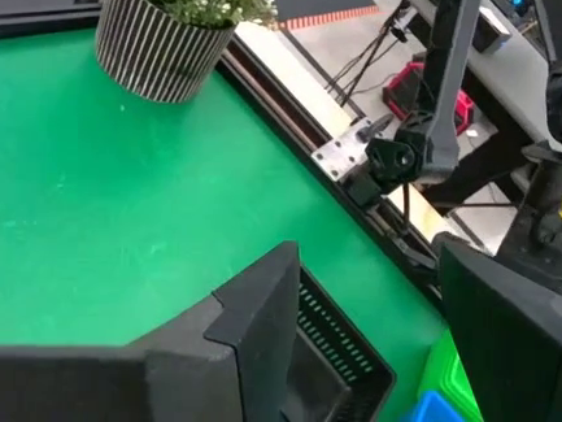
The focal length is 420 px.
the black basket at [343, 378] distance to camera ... 0.412 m
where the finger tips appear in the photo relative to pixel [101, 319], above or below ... above
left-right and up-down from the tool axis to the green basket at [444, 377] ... right: 0.105 m and down: 0.266 m
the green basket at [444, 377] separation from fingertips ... 0.373 m
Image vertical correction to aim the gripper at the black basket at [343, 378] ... down
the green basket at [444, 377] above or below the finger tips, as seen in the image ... below
